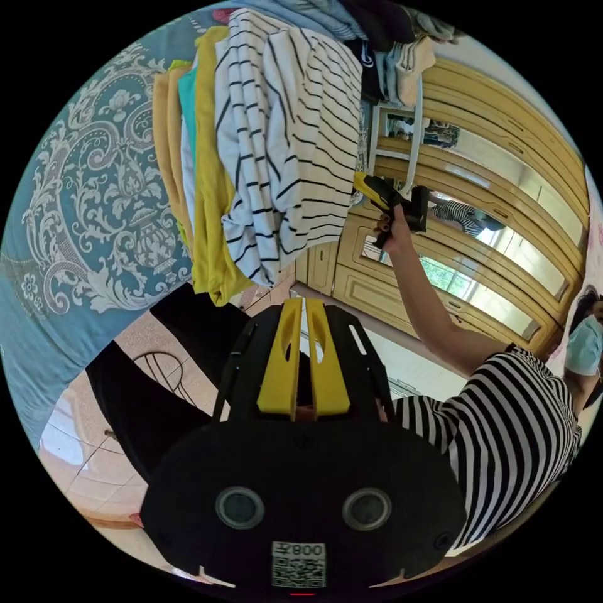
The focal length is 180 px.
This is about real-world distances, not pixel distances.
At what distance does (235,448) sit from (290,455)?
18 millimetres

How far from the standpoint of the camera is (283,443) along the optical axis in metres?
0.046

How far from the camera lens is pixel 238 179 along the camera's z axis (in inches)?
5.94

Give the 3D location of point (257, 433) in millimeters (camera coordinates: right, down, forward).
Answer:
(-16, 42, 48)

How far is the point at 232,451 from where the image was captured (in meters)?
0.042

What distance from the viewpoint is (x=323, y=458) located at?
0.137 feet

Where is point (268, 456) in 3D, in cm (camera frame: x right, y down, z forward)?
(-1.2, 4.7, 4.2)

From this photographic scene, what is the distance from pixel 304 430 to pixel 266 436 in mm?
13

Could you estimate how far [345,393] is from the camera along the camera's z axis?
0.066 meters

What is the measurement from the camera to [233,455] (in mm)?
41

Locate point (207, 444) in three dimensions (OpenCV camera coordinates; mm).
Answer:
(-33, 47, 43)

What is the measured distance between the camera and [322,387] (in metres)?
0.068

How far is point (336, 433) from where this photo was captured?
0.159ft

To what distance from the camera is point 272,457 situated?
42mm
